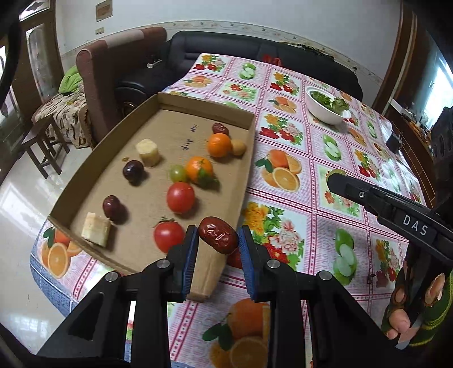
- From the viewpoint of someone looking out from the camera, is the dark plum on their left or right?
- Left.
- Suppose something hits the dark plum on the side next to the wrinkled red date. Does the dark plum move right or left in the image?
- Left.
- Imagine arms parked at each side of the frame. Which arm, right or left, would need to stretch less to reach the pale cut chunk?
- Left.
